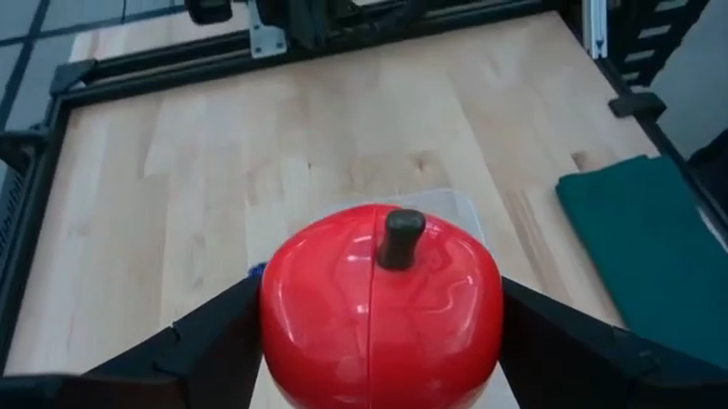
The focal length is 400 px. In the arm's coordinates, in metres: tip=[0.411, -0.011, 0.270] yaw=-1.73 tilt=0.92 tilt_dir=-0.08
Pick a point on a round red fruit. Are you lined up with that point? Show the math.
Round red fruit: at (380, 316)
Going straight down, the gripper lands at: (383, 297)
Error right in the image ≈ 0.000 m
Error up in the image ≈ -0.016 m
Image right, in the arm's axes = (cos(yaw), sin(yaw)) = (cos(-1.73), sin(-1.73)) = (-0.159, -0.987)
Image up, in the arm's axes = (-sin(yaw), cos(yaw)) = (0.987, -0.159)
Move = error right · image right + error up · image up = 0.000 · (-0.159, -0.987) + (-0.016) · (0.987, -0.159) = (-0.016, 0.003) m
New position = tip + move = (0.411, -0.011) + (-0.016, 0.003) = (0.395, -0.008) m
Distance to move = √((-0.016)² + 0.003²) = 0.016 m
Lined up (within 0.02 m)? 0.016 < 0.02, so yes
